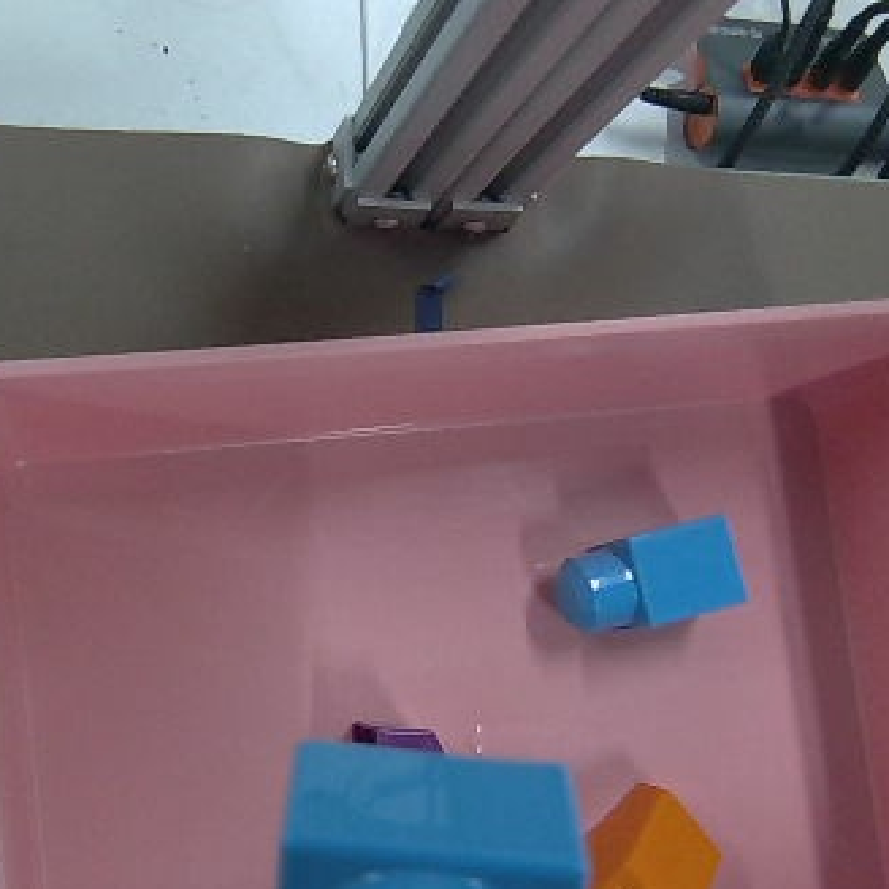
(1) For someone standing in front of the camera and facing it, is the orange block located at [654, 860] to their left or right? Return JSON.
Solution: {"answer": "left"}
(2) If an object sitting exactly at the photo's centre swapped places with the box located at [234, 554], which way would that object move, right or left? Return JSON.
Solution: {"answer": "left"}
